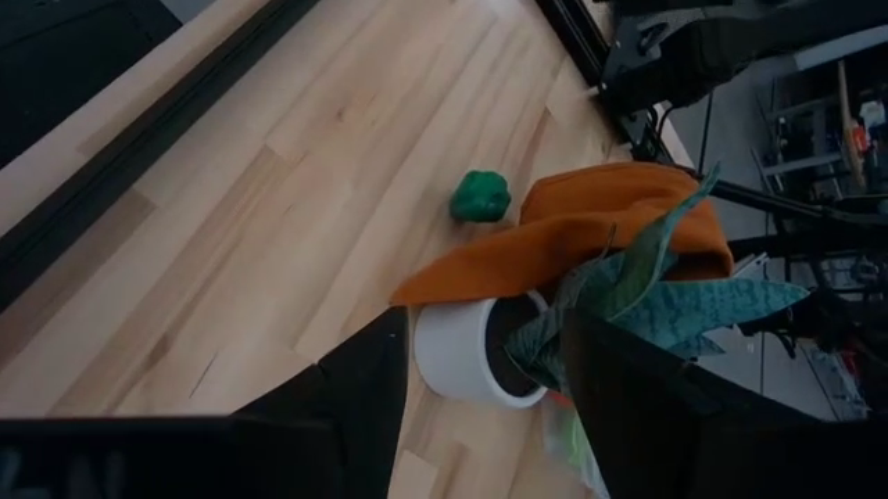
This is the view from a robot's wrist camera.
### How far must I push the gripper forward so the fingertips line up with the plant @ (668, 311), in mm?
150 millimeters

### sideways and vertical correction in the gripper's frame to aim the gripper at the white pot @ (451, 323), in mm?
Left: 7 millimeters, then down: 108 millimeters

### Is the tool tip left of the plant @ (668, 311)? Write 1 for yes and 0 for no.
1

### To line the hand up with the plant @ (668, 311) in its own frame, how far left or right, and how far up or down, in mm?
Right: 125 millimeters, then down: 72 millimeters

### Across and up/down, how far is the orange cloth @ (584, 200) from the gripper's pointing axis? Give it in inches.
Right: 3.9 inches, then down: 1.0 inches

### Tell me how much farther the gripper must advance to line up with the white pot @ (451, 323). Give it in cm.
20.1 centimeters

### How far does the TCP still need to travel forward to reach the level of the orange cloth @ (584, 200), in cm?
25.4 centimeters

